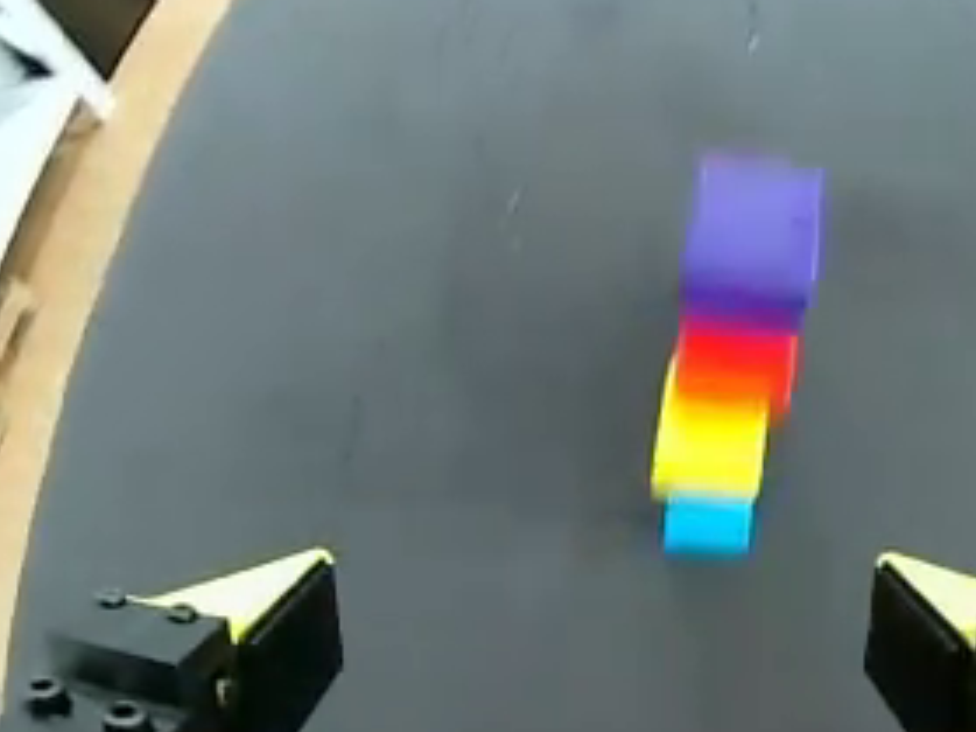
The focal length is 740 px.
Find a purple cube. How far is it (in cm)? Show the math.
Pixel: (757, 211)
Opposite edges: (690, 231), (815, 251)
Size in pixels = sqrt((815 - 690)**2 + (251 - 231)**2) = 127 px
Physical size ~ 3.4 cm
Depth = focal length * physical size / size in pixels = 740 * 3.4 / 127 = 19.8 cm
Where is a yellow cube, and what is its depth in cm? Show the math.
Pixel: (711, 446)
Opposite edges: (661, 429), (764, 446)
Size in pixels = sqrt((764 - 661)**2 + (446 - 429)**2) = 104 px
Physical size ~ 3.0 cm
Depth = focal length * physical size / size in pixels = 740 * 3.0 / 104 = 21.3 cm
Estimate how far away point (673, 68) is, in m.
0.375
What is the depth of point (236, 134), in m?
0.385
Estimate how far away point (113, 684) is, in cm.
6.1
